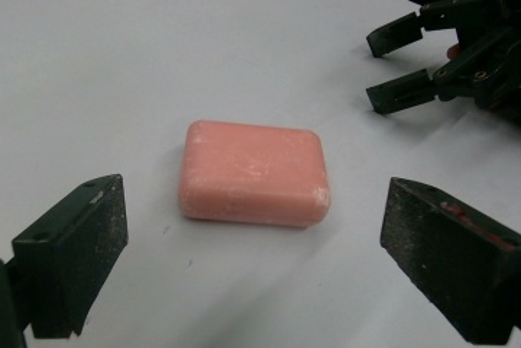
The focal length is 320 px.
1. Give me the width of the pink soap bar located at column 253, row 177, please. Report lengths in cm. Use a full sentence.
Side to side, the width of the pink soap bar located at column 253, row 177 is about 7.3cm.
